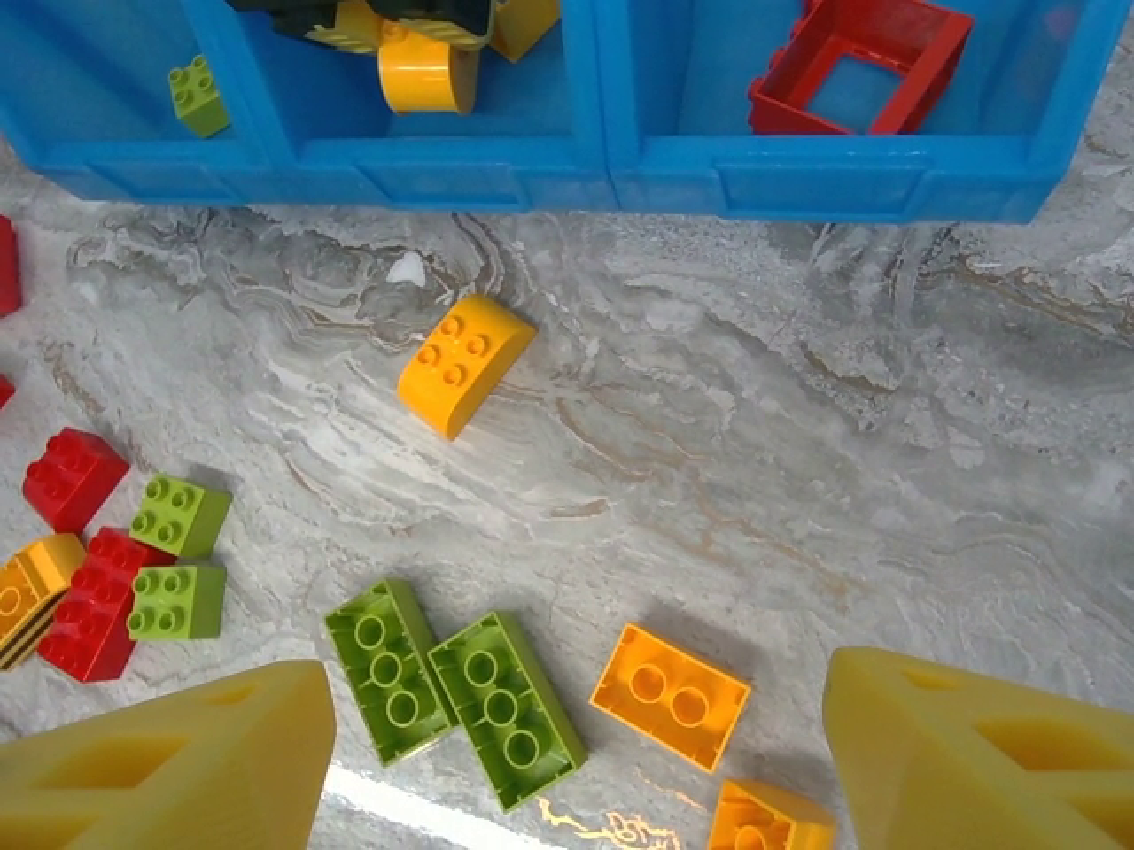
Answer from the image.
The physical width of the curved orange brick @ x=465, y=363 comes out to 3.6 cm.
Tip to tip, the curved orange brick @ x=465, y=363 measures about 6.0 cm.
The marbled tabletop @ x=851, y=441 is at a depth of 26.7 cm.
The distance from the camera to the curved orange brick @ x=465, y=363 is 29.5 cm.
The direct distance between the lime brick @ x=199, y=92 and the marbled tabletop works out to 38.1 cm.
